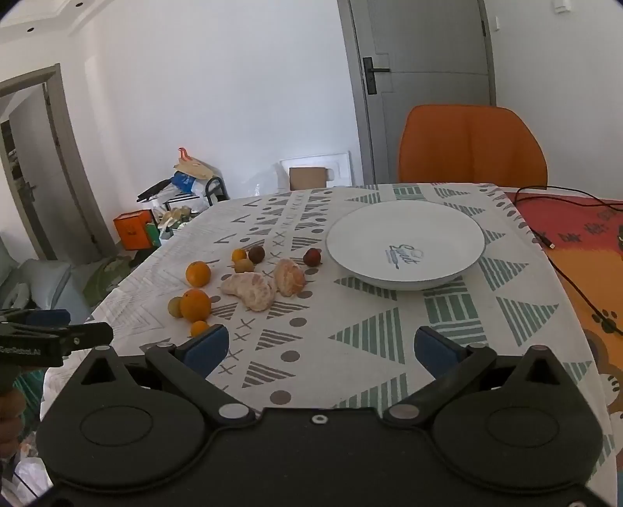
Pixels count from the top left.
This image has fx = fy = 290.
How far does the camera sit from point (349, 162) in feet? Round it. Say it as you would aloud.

six feet

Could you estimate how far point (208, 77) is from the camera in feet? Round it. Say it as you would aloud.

five feet

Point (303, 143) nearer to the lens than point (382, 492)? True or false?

false

